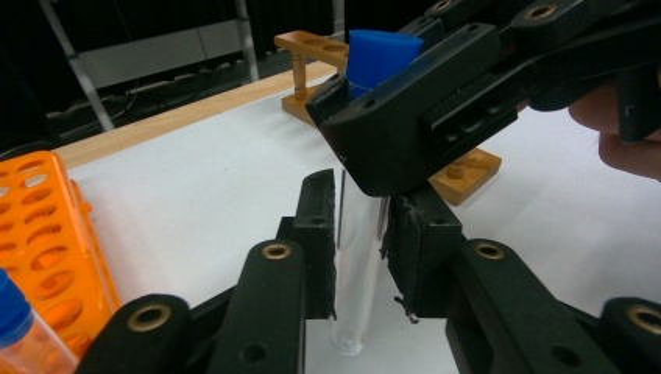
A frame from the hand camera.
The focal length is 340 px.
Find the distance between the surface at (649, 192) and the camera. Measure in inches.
11.1

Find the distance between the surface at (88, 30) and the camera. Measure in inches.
59.5

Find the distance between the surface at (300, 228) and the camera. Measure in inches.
2.9

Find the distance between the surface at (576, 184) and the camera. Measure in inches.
11.5

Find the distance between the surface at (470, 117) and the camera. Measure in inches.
3.0

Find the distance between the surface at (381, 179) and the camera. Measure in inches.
3.1

